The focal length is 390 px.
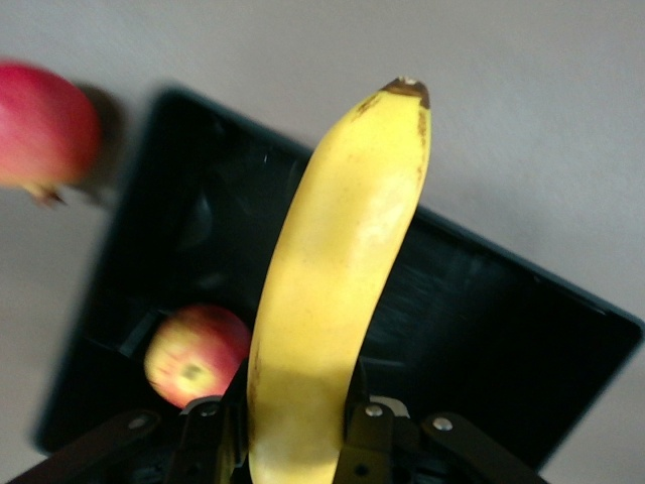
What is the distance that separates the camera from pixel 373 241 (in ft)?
0.36

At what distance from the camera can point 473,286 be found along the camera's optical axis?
0.33 metres

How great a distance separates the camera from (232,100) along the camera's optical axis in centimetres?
28.2

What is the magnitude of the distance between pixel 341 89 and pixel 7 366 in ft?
1.20

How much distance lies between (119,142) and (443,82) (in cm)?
24.3

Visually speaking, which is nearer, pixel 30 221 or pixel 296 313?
pixel 296 313

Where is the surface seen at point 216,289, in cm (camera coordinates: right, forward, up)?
(-9.1, 32.3, -3.6)

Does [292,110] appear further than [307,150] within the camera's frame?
Yes

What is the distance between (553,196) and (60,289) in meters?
0.41

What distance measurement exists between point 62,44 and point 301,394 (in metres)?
0.29

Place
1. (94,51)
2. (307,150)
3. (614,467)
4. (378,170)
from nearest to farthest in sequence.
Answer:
(378,170) < (307,150) < (94,51) < (614,467)

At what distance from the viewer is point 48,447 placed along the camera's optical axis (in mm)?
250

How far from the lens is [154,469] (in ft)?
0.34

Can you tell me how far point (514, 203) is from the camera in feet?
1.03

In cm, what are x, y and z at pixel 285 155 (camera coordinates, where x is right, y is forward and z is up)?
(-3.0, 29.3, 6.8)

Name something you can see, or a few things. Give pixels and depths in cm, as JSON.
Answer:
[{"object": "apple", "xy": [197, 356], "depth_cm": 26.8}, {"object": "box", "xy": [494, 333], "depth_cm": 34.6}, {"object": "banana", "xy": [337, 272], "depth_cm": 11.2}]

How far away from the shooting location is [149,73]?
0.27 meters

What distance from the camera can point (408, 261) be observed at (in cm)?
32.2
